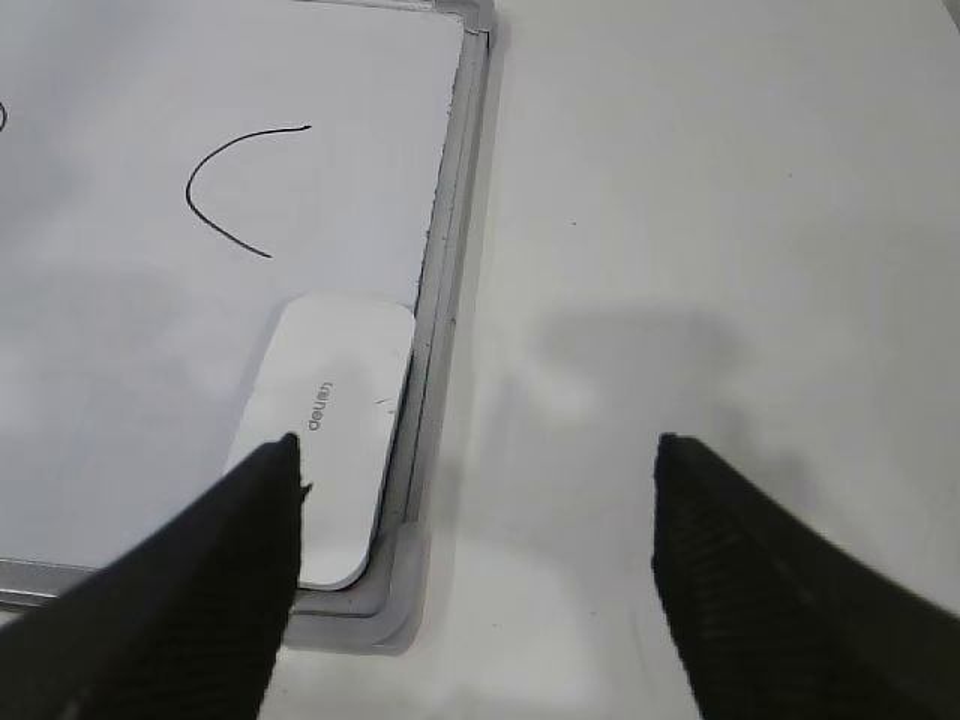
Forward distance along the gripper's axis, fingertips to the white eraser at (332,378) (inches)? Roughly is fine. That'd be 7 in.
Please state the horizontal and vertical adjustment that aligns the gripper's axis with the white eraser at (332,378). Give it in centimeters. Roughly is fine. The alignment correction needed for the white eraser at (332,378) in the end effector's frame is 6 cm to the left and 8 cm down.
